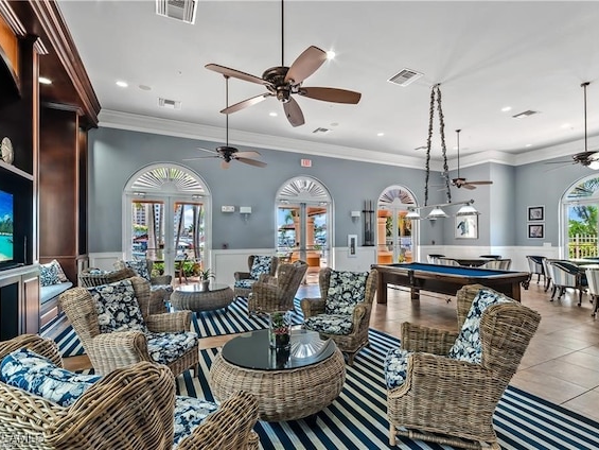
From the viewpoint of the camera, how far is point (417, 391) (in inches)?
82.2

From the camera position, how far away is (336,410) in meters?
2.62

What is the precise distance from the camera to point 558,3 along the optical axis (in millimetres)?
3440

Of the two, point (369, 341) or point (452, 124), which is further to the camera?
point (452, 124)

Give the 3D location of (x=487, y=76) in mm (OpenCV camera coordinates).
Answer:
(2818, -2221, 5062)

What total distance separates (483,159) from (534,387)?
8.31 metres

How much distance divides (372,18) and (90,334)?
4.08 metres

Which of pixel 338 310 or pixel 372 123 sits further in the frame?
pixel 372 123

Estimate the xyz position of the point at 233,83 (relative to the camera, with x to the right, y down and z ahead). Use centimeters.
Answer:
(-101, -219, 533)

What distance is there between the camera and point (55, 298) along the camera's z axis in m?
5.08

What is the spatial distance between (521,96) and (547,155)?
463 centimetres

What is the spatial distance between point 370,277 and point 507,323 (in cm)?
204

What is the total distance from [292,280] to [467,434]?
3.59 m

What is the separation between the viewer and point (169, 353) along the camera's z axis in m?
2.84

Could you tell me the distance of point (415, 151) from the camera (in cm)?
977

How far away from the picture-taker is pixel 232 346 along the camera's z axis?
2.80 meters

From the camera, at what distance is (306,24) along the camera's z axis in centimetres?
384

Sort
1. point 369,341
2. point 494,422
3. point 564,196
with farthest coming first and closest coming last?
point 564,196 > point 369,341 > point 494,422

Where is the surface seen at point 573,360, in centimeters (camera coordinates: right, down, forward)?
(289, 143, 354)

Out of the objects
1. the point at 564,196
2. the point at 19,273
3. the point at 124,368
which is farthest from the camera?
the point at 564,196

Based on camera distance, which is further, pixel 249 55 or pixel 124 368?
pixel 249 55

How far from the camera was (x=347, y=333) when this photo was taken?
3.50 metres

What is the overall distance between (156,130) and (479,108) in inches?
255
